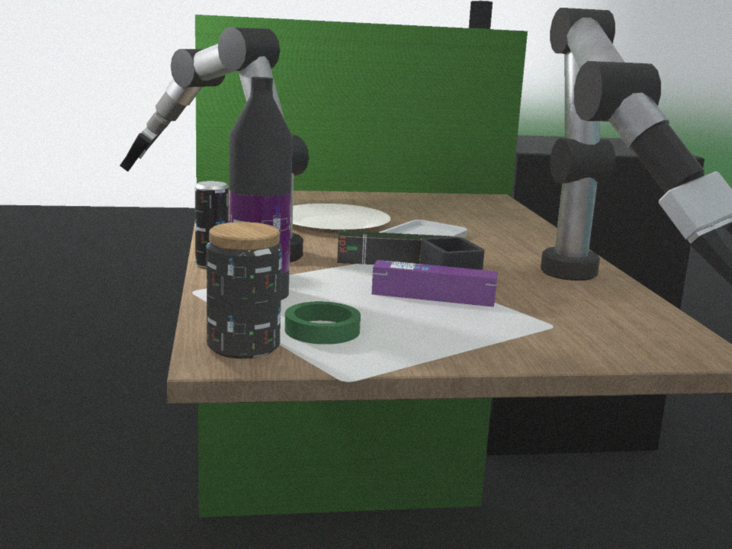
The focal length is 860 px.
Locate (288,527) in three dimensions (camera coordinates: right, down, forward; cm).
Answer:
(-19.9, 65.0, 220.8)

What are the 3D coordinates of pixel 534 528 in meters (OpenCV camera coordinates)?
(0.444, 0.668, 2.256)

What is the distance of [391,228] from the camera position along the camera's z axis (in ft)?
5.397

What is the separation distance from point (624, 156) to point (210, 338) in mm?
1703

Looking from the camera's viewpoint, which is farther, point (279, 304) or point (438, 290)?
point (438, 290)

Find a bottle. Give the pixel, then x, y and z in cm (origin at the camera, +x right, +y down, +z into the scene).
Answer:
(262, 168), at (-14.1, -14.4, 116.9)

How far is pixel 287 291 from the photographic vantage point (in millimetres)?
1252

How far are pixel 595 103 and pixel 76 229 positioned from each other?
174.28 inches

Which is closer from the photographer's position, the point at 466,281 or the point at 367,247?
the point at 466,281

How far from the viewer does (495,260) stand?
4.949 ft

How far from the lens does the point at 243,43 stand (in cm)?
136.4

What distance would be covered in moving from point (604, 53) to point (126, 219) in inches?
179.19

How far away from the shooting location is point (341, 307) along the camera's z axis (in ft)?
3.779

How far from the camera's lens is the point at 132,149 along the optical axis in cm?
161.2

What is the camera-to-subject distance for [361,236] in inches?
56.38

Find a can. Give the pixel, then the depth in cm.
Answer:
[209, 214], 134.3 cm

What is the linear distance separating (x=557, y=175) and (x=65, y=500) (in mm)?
1603

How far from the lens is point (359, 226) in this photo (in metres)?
1.690

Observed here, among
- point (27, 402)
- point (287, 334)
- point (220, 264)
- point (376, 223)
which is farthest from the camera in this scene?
point (27, 402)
